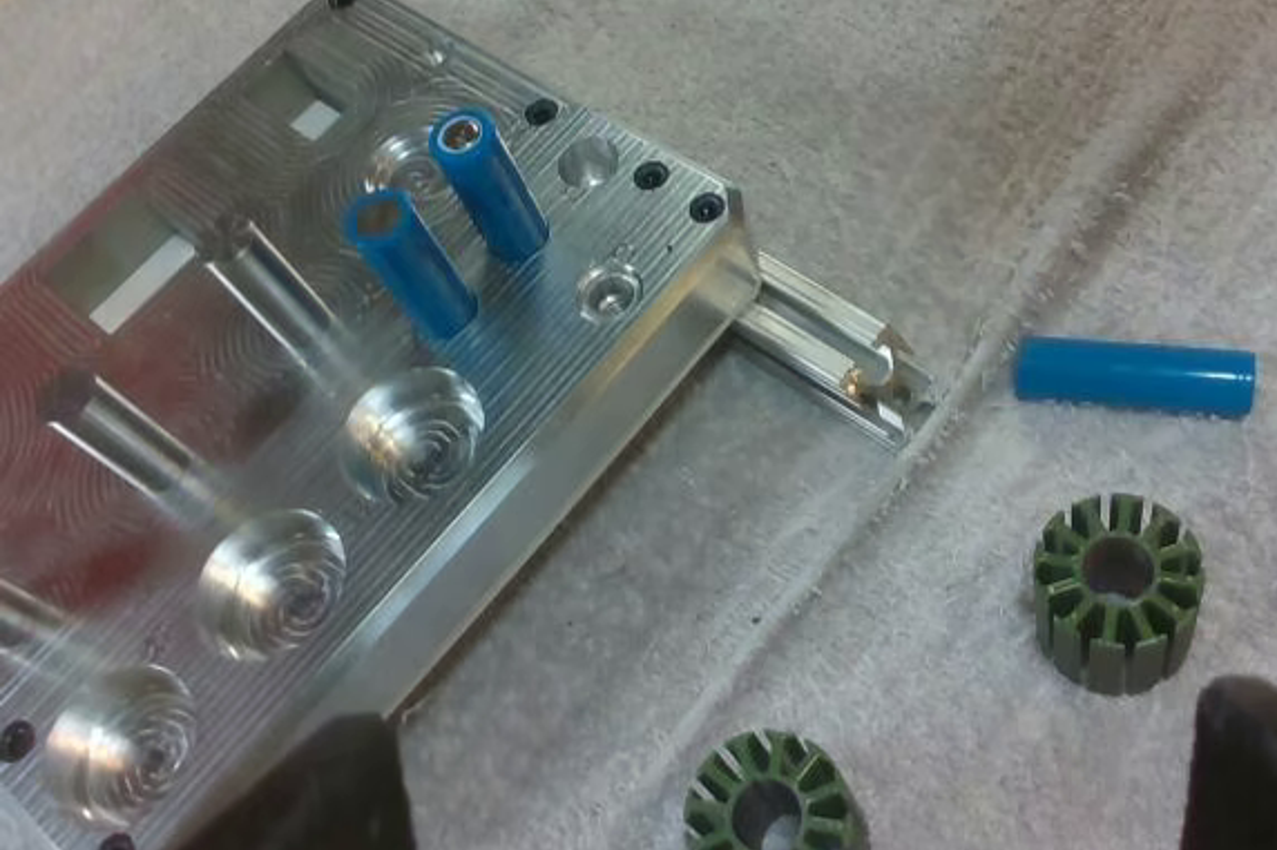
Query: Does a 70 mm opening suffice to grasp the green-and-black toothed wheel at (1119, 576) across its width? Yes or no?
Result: yes
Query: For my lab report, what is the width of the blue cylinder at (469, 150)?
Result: 17 mm
